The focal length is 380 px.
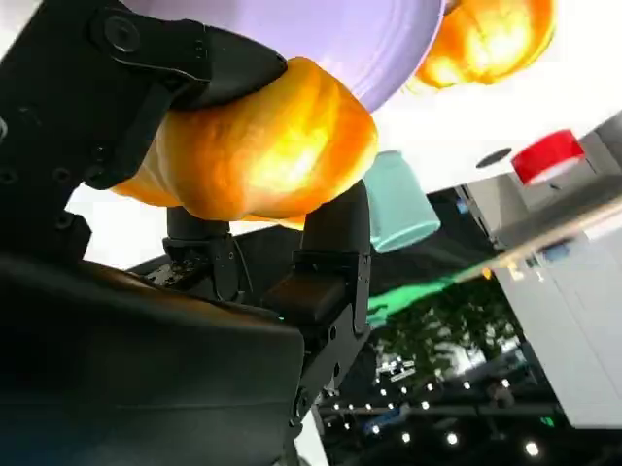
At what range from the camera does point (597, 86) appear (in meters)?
0.460

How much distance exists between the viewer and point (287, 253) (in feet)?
2.575

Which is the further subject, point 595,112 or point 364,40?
point 595,112

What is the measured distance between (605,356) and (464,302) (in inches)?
68.12

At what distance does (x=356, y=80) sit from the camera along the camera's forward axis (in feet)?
0.859

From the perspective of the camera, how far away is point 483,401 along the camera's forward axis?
394.9cm

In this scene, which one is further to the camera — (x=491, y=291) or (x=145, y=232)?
(x=491, y=291)

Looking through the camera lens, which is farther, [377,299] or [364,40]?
[377,299]

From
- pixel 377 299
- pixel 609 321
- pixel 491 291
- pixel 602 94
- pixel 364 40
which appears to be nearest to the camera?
pixel 364 40

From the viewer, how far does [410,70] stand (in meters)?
0.247

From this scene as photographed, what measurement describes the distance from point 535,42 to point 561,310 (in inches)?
93.27

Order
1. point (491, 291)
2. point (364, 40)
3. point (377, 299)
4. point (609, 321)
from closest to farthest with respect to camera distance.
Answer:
point (364, 40), point (377, 299), point (609, 321), point (491, 291)

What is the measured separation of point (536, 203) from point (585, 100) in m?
1.697

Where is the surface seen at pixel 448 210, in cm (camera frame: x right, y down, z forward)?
(38.5, -7.5, 106.7)

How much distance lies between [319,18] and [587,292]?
2.341m

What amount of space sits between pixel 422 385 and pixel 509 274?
2167 millimetres

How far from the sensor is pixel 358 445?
4.088m

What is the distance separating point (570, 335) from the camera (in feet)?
7.073

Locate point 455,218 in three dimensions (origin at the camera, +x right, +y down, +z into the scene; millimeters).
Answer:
(404, -50, 1065)

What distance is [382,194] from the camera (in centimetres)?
40.5

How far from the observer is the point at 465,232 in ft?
3.469

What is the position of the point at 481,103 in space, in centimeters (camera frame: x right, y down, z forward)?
(17.6, -13.8, 39.0)

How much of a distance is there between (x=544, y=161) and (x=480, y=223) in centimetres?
57.9
